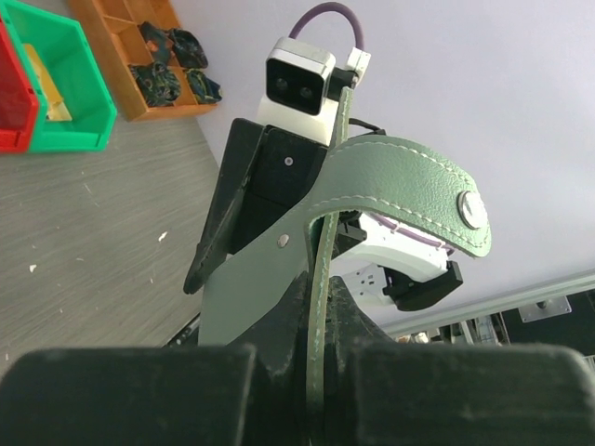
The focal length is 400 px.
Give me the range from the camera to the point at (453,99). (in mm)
Approximately 808 mm.
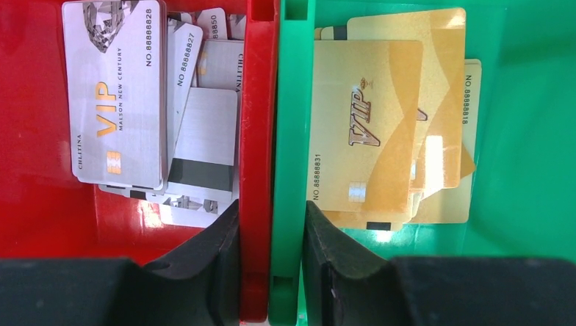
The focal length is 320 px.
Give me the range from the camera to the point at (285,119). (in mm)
Approximately 104 mm.
